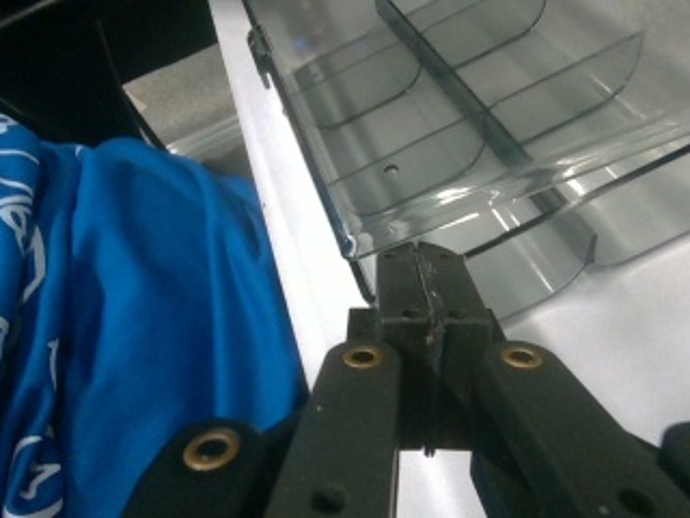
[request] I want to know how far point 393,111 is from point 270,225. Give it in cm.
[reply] My estimate is 7.5 centimeters.
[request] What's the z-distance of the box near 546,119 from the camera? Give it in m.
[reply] 0.177 meters, roughly.
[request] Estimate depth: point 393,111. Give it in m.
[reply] 0.208 meters, roughly.
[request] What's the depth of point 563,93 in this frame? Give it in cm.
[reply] Its depth is about 18.2 centimeters.
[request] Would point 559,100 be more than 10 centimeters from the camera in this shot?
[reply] yes
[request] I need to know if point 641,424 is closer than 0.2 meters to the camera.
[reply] yes
